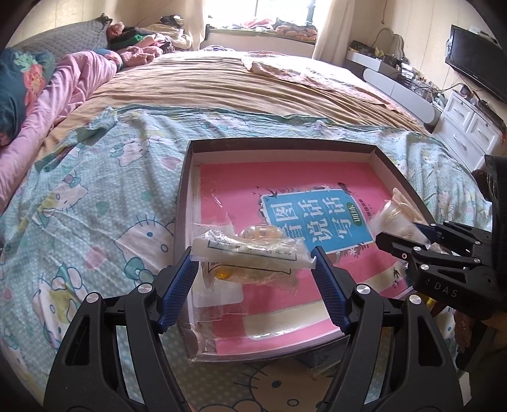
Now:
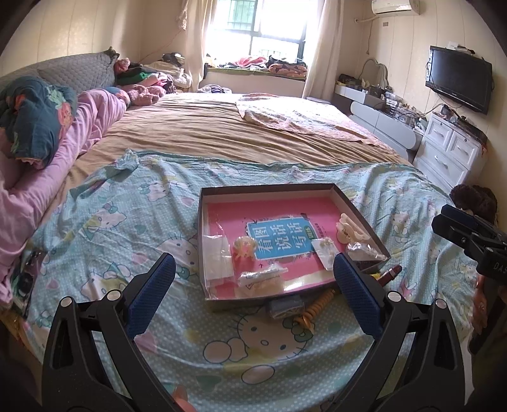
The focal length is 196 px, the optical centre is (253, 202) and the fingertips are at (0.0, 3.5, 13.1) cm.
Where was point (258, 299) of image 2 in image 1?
[287, 351]
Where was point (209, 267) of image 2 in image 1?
[200, 283]
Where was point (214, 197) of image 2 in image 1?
[210, 155]
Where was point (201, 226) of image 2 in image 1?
[185, 200]
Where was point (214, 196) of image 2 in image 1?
[210, 153]
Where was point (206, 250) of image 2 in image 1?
[195, 249]
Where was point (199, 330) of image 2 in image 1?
[186, 387]
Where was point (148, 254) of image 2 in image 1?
[106, 249]
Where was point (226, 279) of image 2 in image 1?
[230, 308]
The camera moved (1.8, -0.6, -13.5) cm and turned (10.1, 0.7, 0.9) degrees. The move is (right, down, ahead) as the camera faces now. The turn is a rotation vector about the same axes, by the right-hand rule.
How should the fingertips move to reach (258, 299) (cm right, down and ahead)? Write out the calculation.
In image 1: (287, 351)
Lens distortion: too large to triangulate
Estimated depth ≈ 21.0 cm
Right of the camera ≈ 0.6 cm
Down from the camera ≈ 11.5 cm
From the fingertips = (right, down, depth) - fingertips = (0.6, 11.5, 21.0) - (0.0, 3.5, 13.1) = (0.6, 8.0, 7.9) cm
Between the fingers? no
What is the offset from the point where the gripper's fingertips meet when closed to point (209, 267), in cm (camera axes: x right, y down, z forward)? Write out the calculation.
In image 1: (200, 283)
Lens distortion: small
With the camera's turn undone = (200, 283) rotated by (-10.1, -0.7, -0.9) degrees = (194, 328)
Parallax in y = 328 - 267 = 61 px
Pixels from centre = 328 - 202 = 126 px
Depth = (focal length × move down - pixels from centre × move ahead) / parallax = (196 × (-0.6) - 126 × (-13.5)) / 61 = (-117.6 - (-1701)) / 61 = 1583.4 / 61 = 26.0 cm
Right of the camera ≈ -6.1 cm
Down from the camera ≈ 9.1 cm
From the fingertips = (right, down, depth) - fingertips = (-6.1, 9.1, 26.0) - (0.0, 3.5, 13.1) = (-6.1, 5.6, 12.9) cm
Between the fingers? no
